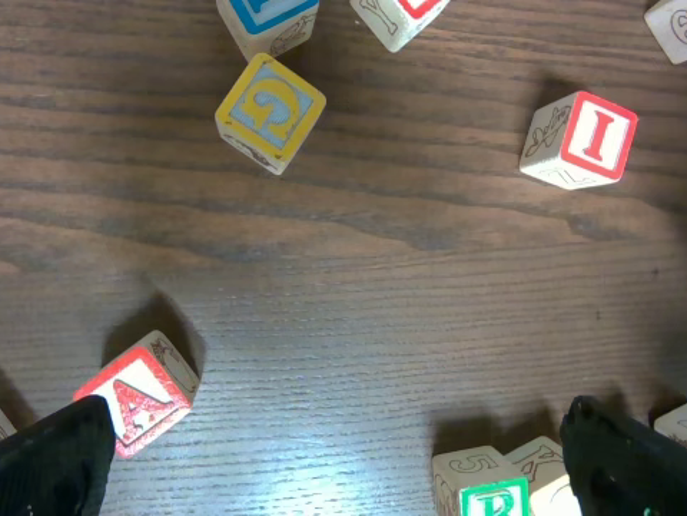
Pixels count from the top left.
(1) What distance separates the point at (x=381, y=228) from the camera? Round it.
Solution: 8in
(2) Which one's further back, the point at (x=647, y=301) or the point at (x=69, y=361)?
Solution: the point at (x=647, y=301)
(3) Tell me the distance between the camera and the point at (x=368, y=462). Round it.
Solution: 8in
